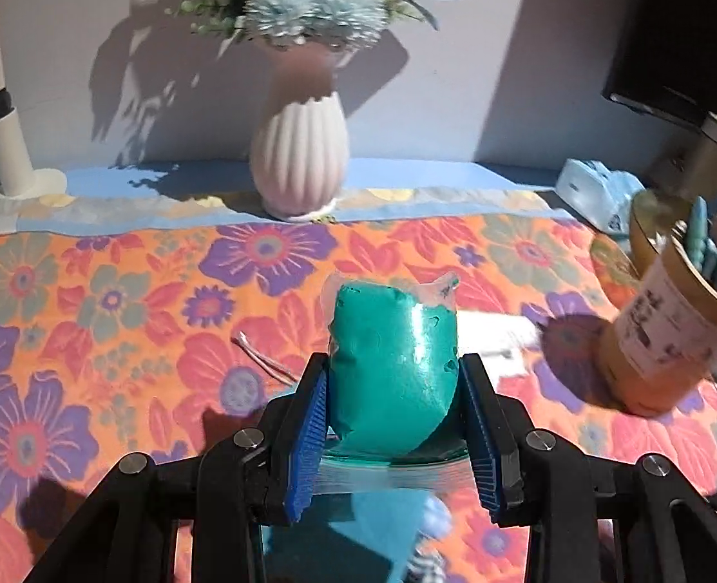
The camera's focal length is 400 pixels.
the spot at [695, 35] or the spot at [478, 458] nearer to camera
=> spot at [478, 458]
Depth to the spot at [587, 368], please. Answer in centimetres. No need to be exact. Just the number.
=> 27
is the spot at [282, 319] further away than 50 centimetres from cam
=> No
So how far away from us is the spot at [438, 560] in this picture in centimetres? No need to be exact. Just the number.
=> 17
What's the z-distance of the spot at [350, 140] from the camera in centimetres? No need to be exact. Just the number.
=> 47
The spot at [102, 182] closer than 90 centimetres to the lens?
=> Yes
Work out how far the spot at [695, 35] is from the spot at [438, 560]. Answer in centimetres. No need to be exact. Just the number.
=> 60
